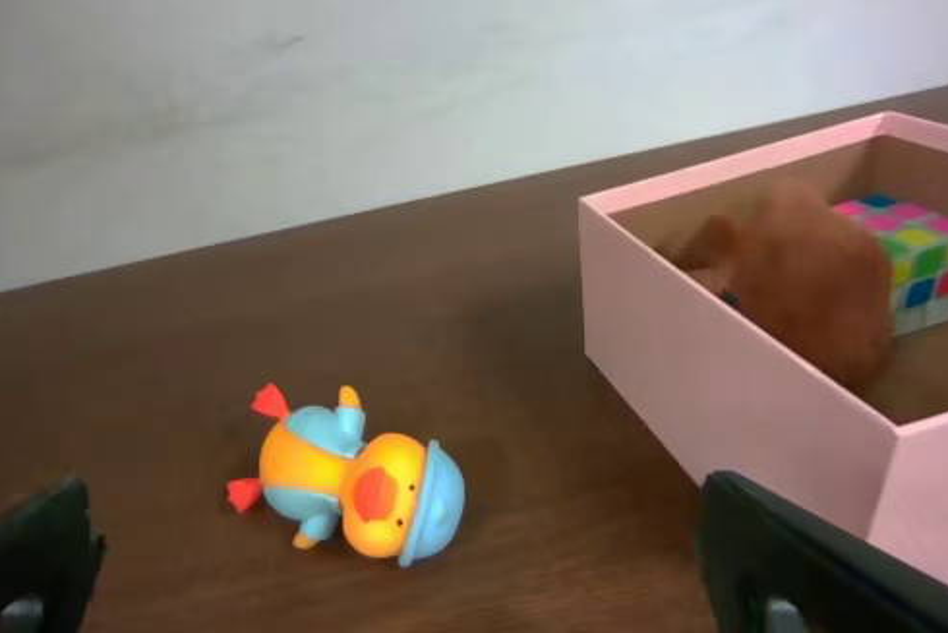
fingers to the colourful puzzle cube located at 927,239 forward along the gripper's axis:
22 centimeters
the colourful puzzle cube located at 927,239 horizontal side vs hand:
right
